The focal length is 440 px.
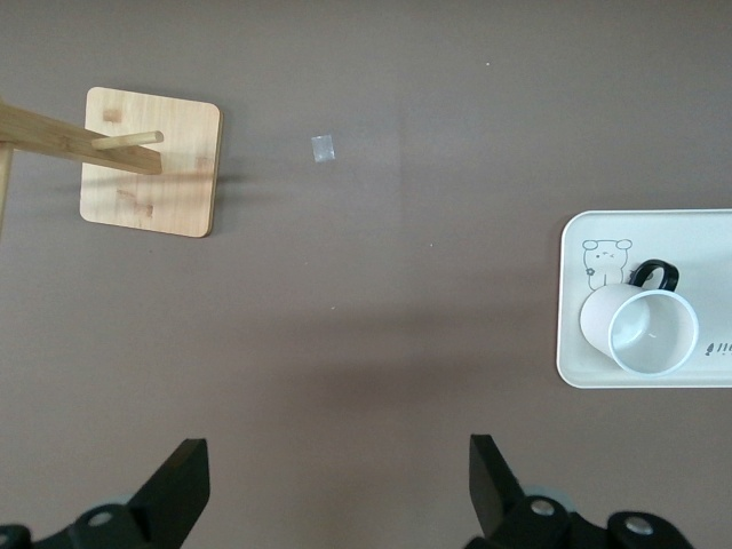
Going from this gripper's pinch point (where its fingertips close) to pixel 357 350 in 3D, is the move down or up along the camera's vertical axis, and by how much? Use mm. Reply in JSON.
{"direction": "down", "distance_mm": 27}

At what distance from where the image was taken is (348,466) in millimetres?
579

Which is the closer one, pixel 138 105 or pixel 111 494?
pixel 138 105

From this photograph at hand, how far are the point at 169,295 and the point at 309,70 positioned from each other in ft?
1.07

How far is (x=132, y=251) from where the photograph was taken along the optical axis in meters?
0.55

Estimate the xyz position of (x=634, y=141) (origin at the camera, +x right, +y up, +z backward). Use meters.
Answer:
(0.313, 0.163, -0.519)

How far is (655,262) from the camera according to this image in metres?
0.51

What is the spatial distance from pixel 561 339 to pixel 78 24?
0.69 m

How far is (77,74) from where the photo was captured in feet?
1.73

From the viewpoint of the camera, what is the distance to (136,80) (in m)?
0.53

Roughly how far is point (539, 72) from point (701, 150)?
0.700ft

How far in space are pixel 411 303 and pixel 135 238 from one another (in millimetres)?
353

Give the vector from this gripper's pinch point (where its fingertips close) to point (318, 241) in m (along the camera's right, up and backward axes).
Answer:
(-0.052, 0.108, -0.380)

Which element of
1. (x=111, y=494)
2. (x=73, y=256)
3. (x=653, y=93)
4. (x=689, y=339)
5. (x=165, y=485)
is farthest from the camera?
(x=111, y=494)

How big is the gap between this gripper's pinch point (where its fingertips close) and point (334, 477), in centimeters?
46.3

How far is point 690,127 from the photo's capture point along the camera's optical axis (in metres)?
0.52

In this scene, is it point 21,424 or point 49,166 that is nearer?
point 49,166

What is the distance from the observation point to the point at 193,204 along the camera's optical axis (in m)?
0.54

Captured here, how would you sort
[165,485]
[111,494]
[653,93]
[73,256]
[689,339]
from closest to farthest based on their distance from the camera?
[165,485] → [689,339] → [653,93] → [73,256] → [111,494]

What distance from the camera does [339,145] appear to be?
0.53 meters

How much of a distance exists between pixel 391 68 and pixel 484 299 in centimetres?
29.7

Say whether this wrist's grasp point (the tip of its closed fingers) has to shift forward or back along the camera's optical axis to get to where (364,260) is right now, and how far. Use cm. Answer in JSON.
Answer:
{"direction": "forward", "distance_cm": 38.1}

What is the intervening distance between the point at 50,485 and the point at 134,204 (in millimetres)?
401

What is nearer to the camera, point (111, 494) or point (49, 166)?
point (49, 166)

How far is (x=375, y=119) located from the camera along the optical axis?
52.5 centimetres

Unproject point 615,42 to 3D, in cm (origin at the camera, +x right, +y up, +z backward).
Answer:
(28.4, 27.3, -50.7)

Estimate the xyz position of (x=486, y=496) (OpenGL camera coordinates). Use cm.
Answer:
(3.4, -6.3, -12.7)
